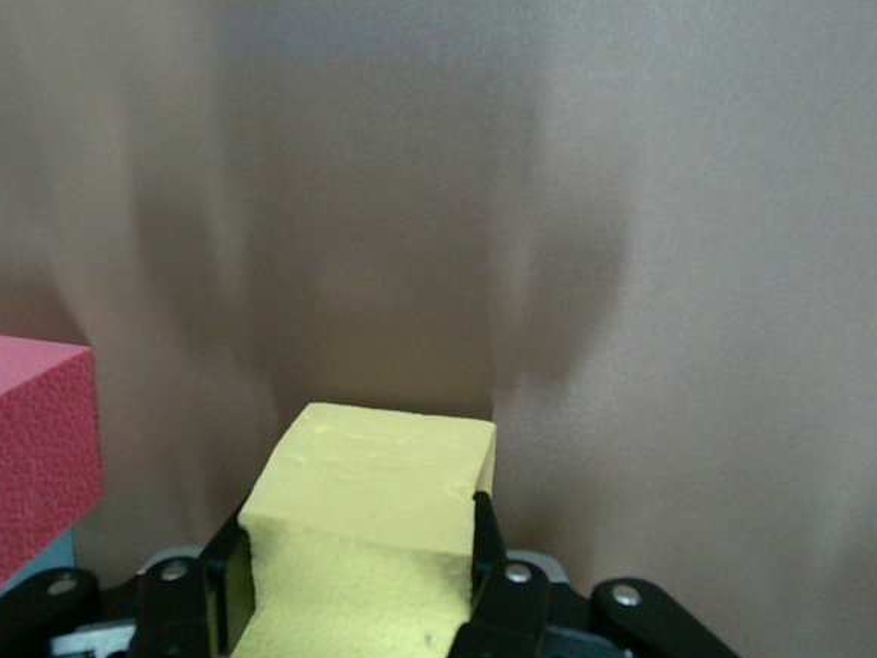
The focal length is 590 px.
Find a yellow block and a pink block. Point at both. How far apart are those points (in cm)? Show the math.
Yellow block: pixel (357, 515), depth ≈ 13.1 cm
Pink block: pixel (6, 441), depth ≈ 16.8 cm
Gap in the image plane ≈ 10.4 cm
Depth gap = 16.8 - 13.1 = 3.7 cm
Straight-line distance = √(gap in the image plane² + depth gap²) = √(10.4² + 3.7²) = 11.0 cm
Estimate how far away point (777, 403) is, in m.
0.168
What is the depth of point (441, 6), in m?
0.154
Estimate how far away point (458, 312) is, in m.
0.176
